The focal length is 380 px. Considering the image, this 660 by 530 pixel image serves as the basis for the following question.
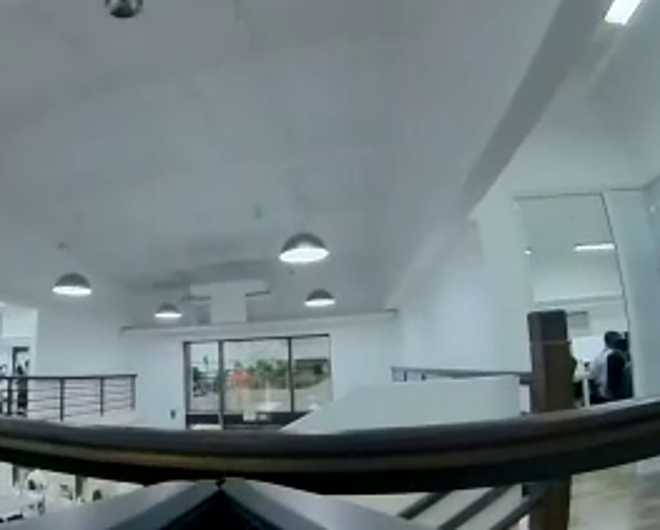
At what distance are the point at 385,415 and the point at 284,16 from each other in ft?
8.70

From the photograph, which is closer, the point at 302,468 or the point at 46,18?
the point at 302,468

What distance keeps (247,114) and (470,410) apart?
2903 mm

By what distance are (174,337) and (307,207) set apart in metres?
3.08

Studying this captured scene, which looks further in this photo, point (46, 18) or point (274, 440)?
point (46, 18)

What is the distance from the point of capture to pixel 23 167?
303.6cm

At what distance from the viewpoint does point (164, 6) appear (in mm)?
2132

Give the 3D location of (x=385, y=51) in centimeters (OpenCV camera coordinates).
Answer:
(49.7, -169.4, 291.2)

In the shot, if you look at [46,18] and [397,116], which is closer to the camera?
[46,18]

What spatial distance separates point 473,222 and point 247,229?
9.985 ft

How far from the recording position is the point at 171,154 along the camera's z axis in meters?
3.49

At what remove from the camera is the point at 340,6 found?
97.77 inches

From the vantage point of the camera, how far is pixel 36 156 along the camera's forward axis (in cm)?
296.9

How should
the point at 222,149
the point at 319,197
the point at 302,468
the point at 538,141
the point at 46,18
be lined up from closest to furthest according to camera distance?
the point at 302,468, the point at 46,18, the point at 538,141, the point at 222,149, the point at 319,197

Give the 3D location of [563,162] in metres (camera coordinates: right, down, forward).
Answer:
(1.936, -0.843, 3.006)

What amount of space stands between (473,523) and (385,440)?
166.0 cm

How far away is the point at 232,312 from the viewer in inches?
220.57

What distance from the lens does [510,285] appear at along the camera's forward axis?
110.34 inches

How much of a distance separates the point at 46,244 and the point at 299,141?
3.67 metres

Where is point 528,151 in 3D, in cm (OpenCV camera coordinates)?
(160.3, -89.7, 297.5)

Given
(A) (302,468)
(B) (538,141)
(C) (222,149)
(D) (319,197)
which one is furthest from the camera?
(D) (319,197)

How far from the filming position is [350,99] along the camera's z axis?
3328mm

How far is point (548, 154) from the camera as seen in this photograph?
299.6cm
